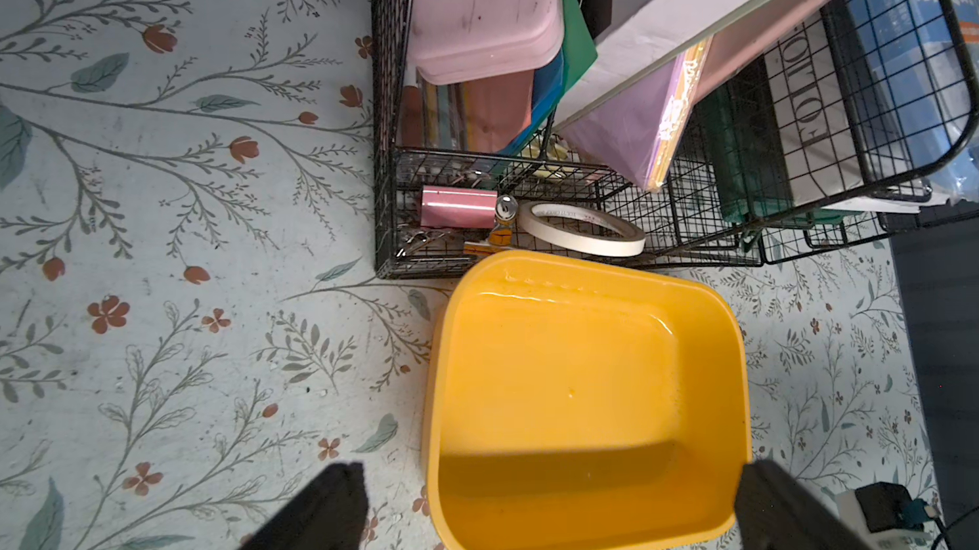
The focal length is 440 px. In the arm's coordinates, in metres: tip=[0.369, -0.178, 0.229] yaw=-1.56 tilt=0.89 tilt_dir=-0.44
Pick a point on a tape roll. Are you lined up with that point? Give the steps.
Tape roll: at (622, 245)
Going straight down, the gripper lands at: (380, 416)
Gap right in the image ~ 0.125 m
Gap up in the image ~ 0.098 m
Image right, in the arm's axes = (cos(yaw), sin(yaw)) = (cos(-1.56), sin(-1.56)) = (0.011, -1.000)
Image up, in the arm's axes = (-sin(yaw), cos(yaw)) = (1.000, 0.011)
Move = gap right * image right + gap up * image up = 0.125 * (0.011, -1.000) + 0.098 * (1.000, 0.011) = (0.099, -0.124) m
New position = tip + move = (0.369, -0.178) + (0.099, -0.124) = (0.468, -0.302) m
Length of the move = sqrt(0.099**2 + (-0.124)**2) = 0.159 m
Lined up (within 0.02 m)? 0.159 >= 0.02, so no
